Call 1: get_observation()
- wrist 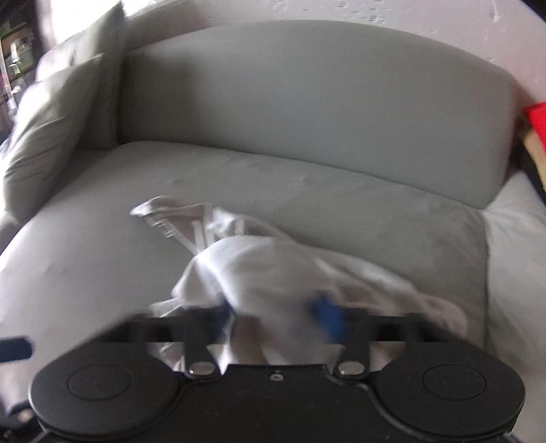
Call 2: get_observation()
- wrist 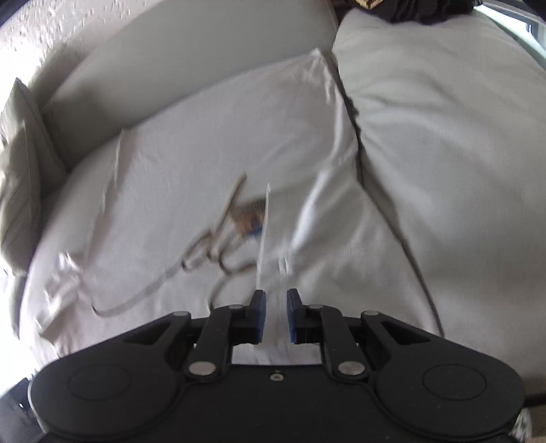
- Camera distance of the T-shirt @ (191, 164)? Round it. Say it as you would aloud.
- thirty-five centimetres
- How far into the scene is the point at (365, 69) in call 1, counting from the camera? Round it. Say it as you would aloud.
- thirty-five centimetres
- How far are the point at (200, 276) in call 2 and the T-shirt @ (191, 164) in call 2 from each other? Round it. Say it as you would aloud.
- nineteen centimetres
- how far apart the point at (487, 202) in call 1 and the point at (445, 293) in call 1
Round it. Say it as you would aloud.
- twenty-four centimetres
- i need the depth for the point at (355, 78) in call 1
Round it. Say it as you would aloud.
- thirty-six centimetres
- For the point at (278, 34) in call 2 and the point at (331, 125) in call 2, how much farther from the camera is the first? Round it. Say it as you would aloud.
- six centimetres
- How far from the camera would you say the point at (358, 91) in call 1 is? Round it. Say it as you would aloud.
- thirty-seven centimetres
